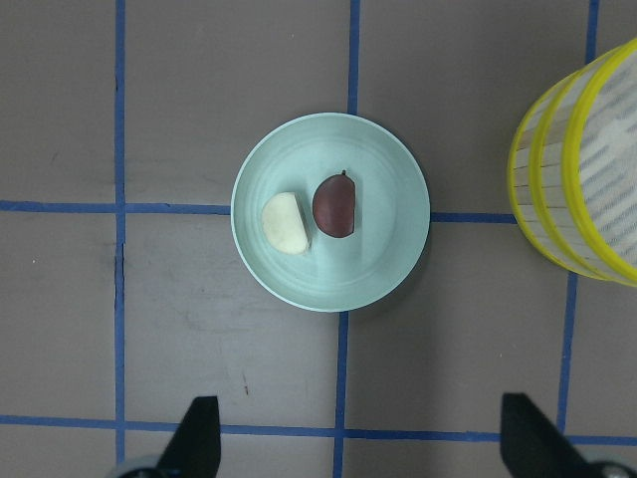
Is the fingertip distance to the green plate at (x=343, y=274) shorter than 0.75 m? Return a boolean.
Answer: True
